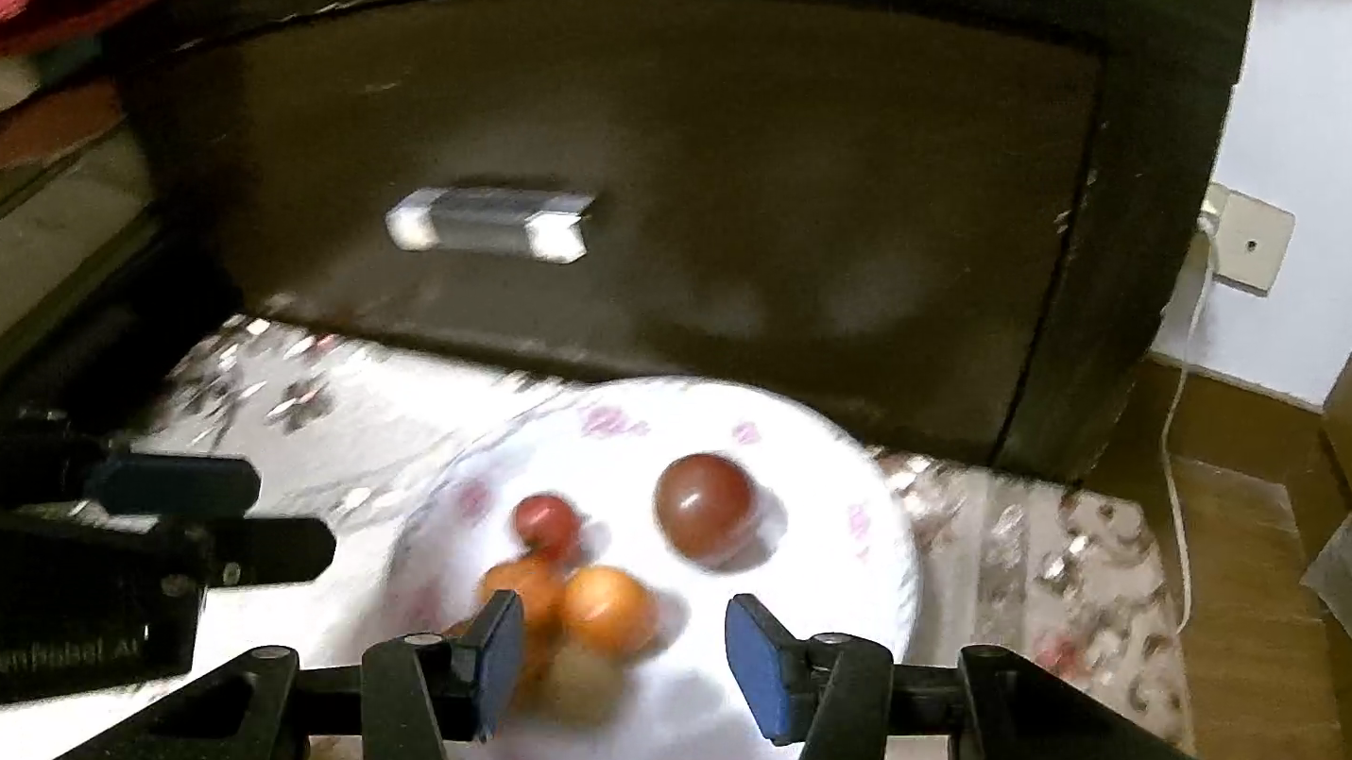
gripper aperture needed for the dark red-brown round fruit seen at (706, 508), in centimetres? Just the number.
3.8
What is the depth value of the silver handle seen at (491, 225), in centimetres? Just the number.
26.8
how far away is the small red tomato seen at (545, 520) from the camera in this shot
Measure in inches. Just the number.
9.7
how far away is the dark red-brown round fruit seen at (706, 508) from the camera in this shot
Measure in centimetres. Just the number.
22.9
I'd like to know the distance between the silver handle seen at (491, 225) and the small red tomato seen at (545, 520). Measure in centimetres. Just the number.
11.9
